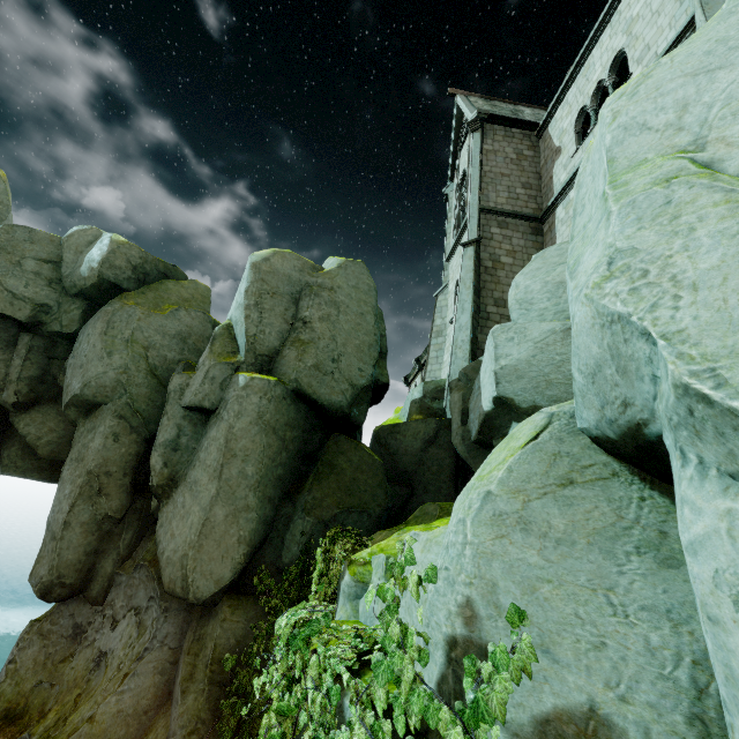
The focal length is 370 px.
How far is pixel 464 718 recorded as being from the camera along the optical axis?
85.8 inches

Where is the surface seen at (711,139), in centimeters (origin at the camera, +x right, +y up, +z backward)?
(193, 130, -208)

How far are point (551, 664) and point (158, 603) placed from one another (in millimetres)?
8654

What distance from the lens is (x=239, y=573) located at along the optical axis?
7.72 metres

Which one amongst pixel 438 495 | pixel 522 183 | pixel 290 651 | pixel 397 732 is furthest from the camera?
pixel 522 183

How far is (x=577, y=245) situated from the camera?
285 centimetres

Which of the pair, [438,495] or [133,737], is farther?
[438,495]

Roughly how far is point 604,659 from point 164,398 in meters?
10.4

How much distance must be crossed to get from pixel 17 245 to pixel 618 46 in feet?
66.8

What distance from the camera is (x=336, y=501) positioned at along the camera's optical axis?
27.7ft

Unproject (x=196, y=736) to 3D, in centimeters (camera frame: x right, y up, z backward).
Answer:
(-285, -606, -611)

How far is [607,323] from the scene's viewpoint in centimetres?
199

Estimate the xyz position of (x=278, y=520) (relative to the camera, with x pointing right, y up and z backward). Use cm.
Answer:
(-205, -341, -835)

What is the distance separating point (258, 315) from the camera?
952cm

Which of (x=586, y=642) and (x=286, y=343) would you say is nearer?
(x=586, y=642)

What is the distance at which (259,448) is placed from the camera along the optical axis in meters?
8.05

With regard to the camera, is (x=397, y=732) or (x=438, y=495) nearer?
(x=397, y=732)

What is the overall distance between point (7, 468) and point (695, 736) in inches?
618

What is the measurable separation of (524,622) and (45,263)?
1431 centimetres

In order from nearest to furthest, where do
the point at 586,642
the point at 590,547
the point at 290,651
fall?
the point at 586,642
the point at 590,547
the point at 290,651

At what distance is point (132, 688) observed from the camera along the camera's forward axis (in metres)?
7.19

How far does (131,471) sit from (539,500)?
9.84 m

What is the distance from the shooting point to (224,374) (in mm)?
8750
